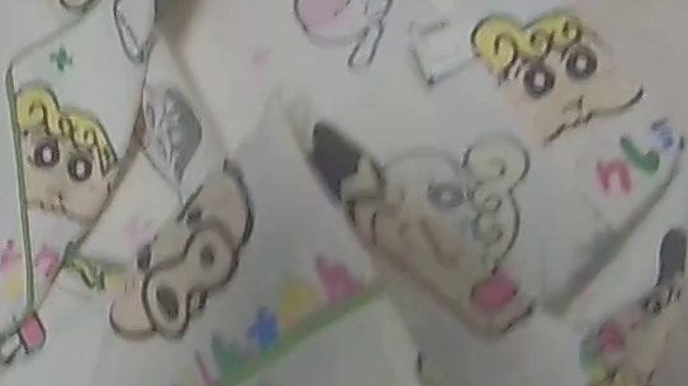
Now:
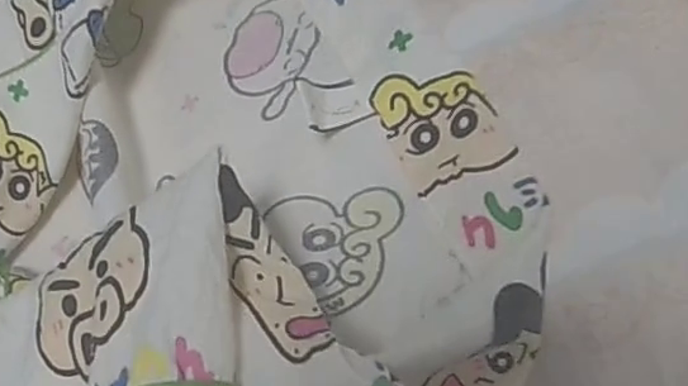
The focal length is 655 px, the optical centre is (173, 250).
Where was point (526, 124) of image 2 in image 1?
[638, 62]
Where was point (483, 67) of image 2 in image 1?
[583, 4]
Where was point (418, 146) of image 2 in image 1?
[534, 90]
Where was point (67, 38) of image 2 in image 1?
out of view
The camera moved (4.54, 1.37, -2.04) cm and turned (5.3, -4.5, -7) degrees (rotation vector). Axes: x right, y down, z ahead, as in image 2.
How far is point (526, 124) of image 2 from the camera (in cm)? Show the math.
Same point in image 1: (638, 62)
Lens distortion: too large to triangulate
Depth by eye ≈ 17.2 cm
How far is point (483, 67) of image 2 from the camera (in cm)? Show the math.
Same point in image 1: (583, 4)
Lens distortion: too large to triangulate
Depth by eye ≈ 18.4 cm
